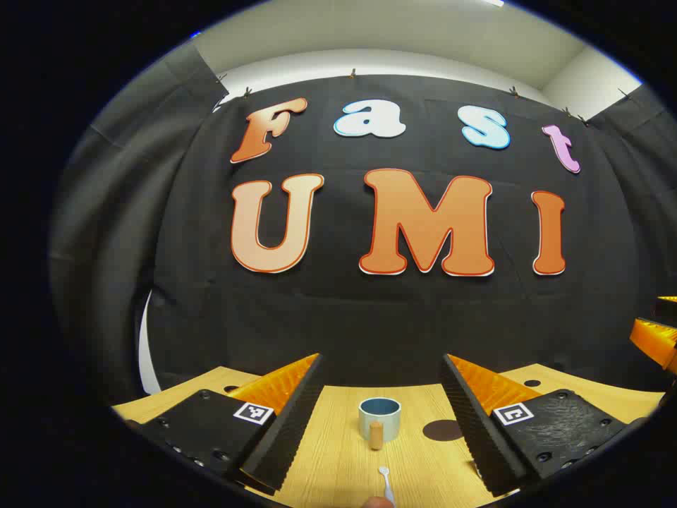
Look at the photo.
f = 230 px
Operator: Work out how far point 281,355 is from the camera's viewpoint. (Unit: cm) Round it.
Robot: It's roughly 61 cm from the lens.
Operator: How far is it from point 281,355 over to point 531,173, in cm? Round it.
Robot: It's about 107 cm.
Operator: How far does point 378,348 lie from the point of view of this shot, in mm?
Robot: Roughly 569 mm.
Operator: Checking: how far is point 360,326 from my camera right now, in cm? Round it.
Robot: Maybe 58 cm.
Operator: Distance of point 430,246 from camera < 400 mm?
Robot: no
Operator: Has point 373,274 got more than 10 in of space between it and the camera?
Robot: yes
